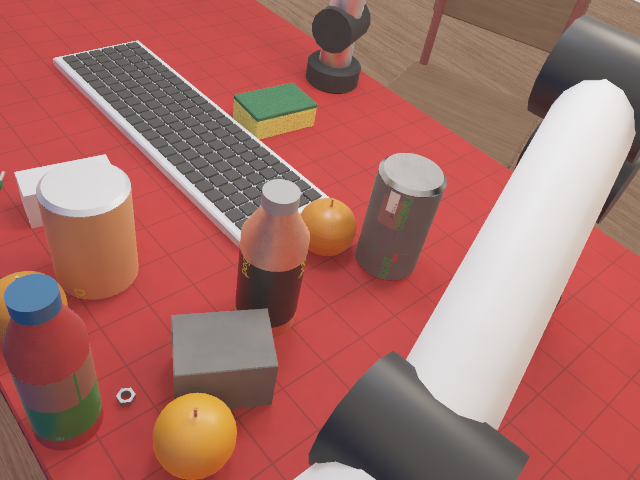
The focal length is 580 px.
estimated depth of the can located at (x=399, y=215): 54.1 cm
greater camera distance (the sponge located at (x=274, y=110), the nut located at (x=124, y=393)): the sponge
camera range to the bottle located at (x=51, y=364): 36.0 cm
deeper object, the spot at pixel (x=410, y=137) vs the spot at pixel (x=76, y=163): the spot at pixel (x=410, y=137)
